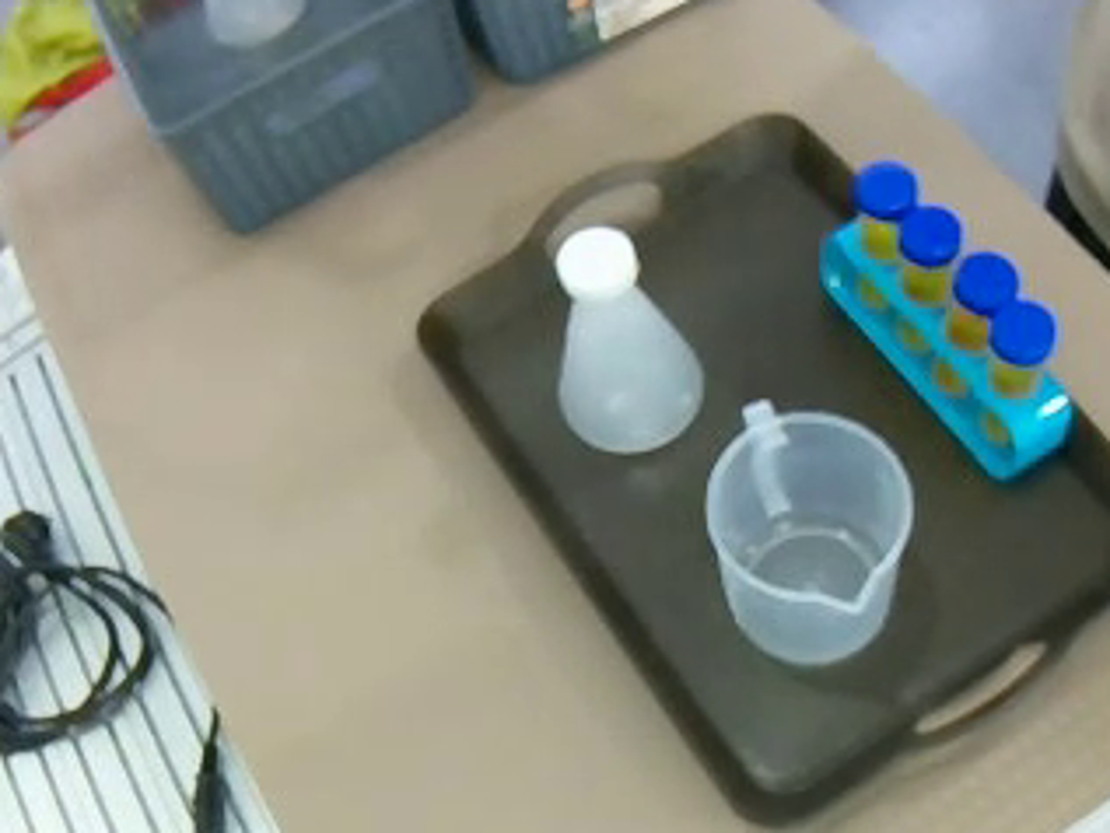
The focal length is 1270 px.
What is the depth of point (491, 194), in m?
0.831
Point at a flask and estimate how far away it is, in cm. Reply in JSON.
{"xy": [621, 344], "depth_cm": 65.6}
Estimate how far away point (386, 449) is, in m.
0.763
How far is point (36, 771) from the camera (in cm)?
86.2
